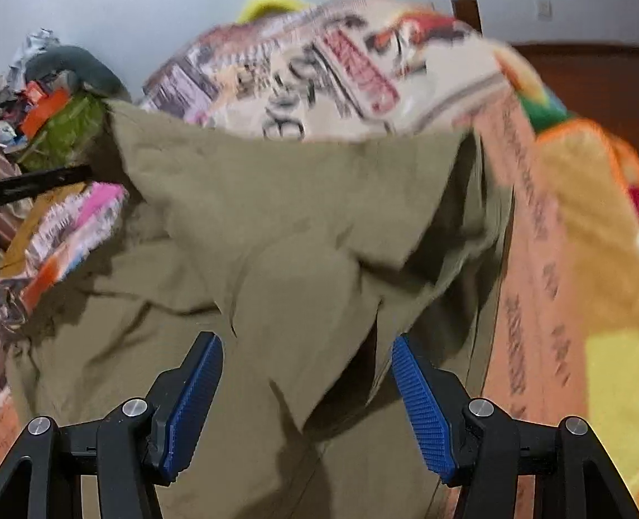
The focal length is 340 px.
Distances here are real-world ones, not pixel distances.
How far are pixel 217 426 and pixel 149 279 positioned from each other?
126mm

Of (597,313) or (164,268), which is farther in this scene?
(164,268)

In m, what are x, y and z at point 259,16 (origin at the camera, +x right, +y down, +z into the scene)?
(-0.253, -1.070, 1.221)

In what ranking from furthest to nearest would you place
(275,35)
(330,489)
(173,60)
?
(173,60)
(275,35)
(330,489)

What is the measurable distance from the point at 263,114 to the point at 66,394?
0.37 metres

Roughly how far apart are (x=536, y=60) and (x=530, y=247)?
5.462 ft

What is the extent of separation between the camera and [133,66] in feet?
4.51

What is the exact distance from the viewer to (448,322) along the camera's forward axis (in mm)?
188

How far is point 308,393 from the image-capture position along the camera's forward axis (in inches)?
5.96

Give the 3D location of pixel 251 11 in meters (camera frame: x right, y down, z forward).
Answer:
(-0.283, -1.084, 1.199)

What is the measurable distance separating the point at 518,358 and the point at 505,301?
4.1cm

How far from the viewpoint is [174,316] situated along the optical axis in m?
0.22

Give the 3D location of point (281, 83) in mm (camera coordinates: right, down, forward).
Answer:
(-59, -284, 501)

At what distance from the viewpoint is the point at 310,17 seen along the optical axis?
58.2 centimetres

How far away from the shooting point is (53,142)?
1203 mm

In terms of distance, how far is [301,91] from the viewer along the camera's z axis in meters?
0.41

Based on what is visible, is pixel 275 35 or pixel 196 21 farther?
pixel 196 21

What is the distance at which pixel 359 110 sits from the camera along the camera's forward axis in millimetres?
372

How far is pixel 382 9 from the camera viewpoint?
0.45 m

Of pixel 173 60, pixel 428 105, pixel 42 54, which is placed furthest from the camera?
pixel 42 54

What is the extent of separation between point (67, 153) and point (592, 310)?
1.85 metres

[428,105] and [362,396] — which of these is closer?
[362,396]

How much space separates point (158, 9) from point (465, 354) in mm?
1762
